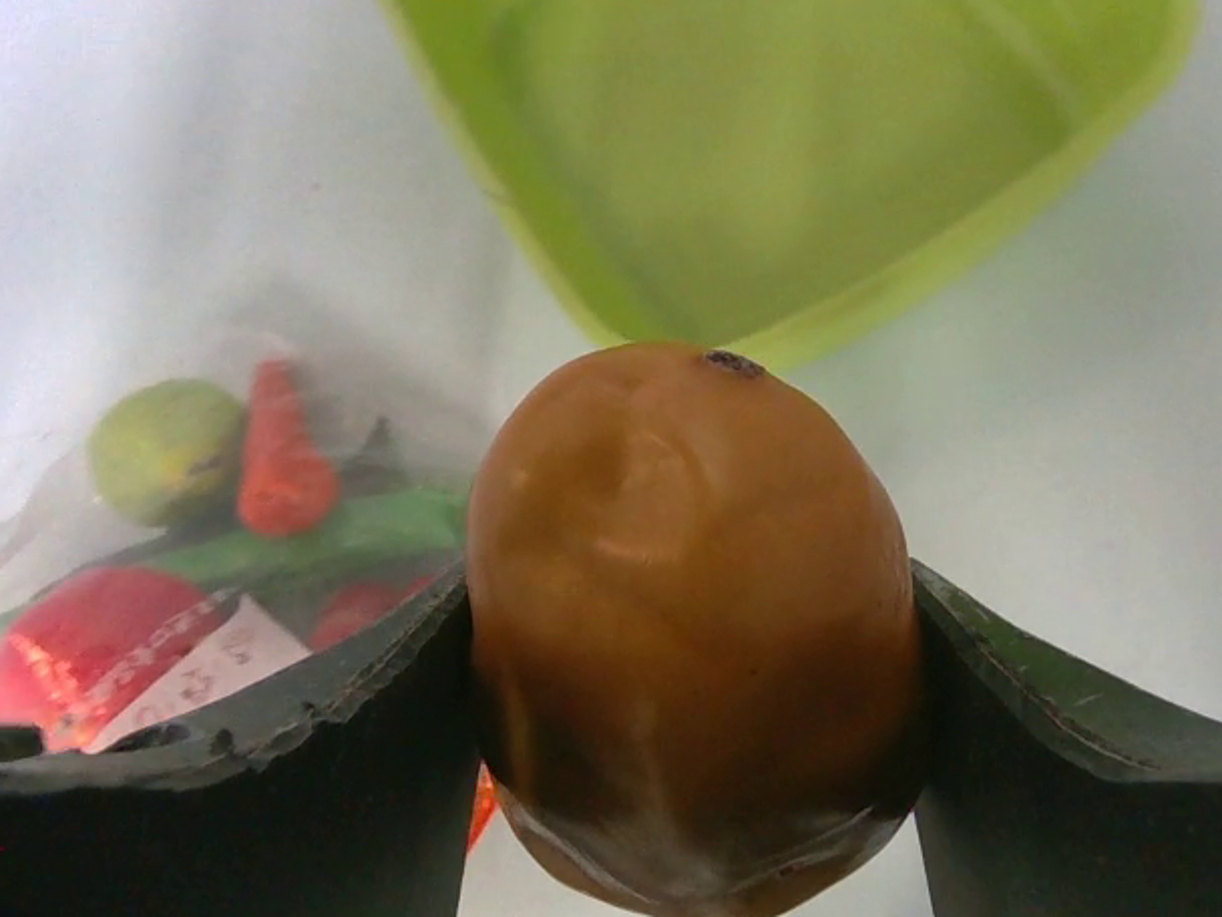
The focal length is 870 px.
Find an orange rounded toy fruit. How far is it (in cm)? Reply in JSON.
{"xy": [700, 648], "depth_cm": 9.5}
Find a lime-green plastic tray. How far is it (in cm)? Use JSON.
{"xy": [758, 155], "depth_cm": 43.0}
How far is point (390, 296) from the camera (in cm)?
46.1
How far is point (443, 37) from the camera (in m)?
0.432
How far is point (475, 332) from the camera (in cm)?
44.1
